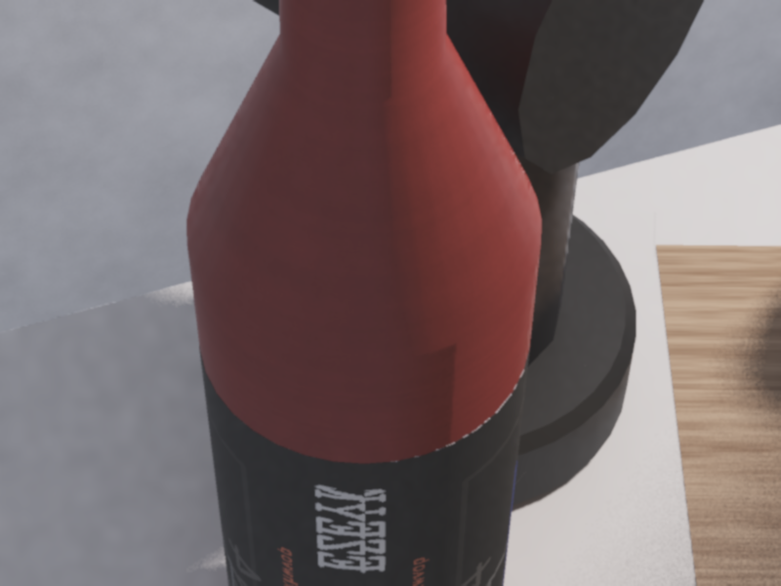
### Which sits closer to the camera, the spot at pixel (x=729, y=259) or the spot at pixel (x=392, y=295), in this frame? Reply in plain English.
The spot at pixel (x=392, y=295) is the nearer one.

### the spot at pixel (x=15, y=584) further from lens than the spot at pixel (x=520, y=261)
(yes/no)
yes

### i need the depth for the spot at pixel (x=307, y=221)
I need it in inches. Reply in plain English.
It's roughly 14 inches from the lens.

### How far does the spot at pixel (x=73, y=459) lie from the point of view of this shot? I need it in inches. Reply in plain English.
The spot at pixel (x=73, y=459) sits about 22 inches away.

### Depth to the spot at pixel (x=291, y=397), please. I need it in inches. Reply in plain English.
Depth: 15 inches.

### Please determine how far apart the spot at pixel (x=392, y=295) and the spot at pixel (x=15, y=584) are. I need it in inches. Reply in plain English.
About 9 inches.

